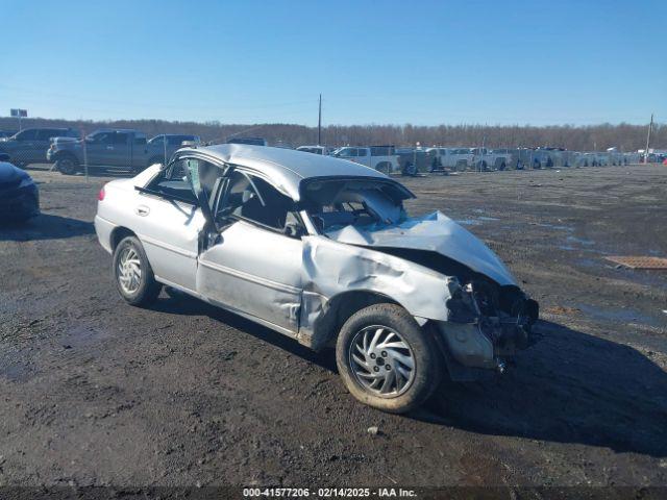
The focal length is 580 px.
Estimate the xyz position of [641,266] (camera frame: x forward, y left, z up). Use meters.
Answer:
(9.08, -4.83, -0.25)

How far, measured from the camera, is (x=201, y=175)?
223 inches

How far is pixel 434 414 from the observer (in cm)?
402

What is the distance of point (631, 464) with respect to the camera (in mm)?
3494

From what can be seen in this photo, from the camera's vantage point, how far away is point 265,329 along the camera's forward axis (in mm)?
5480

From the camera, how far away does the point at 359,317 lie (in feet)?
13.5

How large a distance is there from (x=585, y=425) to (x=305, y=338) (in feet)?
6.74

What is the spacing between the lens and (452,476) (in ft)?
10.8

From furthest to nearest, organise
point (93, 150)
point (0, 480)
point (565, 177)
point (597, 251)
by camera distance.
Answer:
point (565, 177) > point (93, 150) > point (597, 251) > point (0, 480)

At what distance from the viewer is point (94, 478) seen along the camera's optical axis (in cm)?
312

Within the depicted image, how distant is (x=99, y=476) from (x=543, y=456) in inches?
102

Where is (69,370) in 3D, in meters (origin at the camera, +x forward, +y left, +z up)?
(4.44, 2.03, -0.92)

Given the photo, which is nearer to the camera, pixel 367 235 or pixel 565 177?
pixel 367 235

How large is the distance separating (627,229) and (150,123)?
6987cm

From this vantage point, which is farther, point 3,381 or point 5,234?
point 5,234

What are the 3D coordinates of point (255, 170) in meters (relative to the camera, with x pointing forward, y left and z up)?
(5.06, 0.68, 0.70)

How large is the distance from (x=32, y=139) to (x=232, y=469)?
94.3 feet

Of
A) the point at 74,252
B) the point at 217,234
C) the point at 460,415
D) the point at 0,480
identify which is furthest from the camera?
the point at 74,252

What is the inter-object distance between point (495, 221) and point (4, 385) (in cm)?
1192

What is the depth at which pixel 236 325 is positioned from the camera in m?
5.55

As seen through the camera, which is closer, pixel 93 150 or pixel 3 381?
pixel 3 381

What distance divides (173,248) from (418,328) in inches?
103

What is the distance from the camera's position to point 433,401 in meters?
4.19
